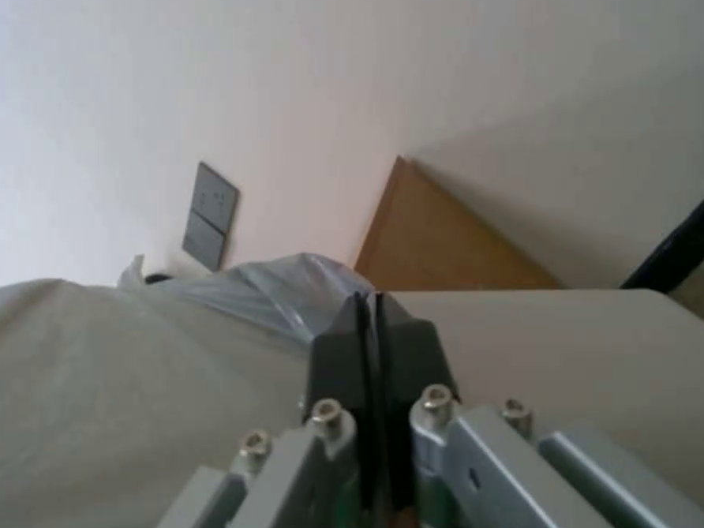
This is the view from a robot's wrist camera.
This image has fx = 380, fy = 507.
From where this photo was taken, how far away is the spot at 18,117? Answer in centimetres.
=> 83.8 cm
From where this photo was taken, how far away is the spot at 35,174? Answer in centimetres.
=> 89.4 cm
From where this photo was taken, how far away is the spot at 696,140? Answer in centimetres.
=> 53.2 cm
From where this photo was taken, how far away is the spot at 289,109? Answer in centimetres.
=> 66.8 cm
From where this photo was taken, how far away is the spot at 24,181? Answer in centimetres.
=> 91.0 cm
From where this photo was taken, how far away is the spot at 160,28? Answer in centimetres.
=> 67.1 cm
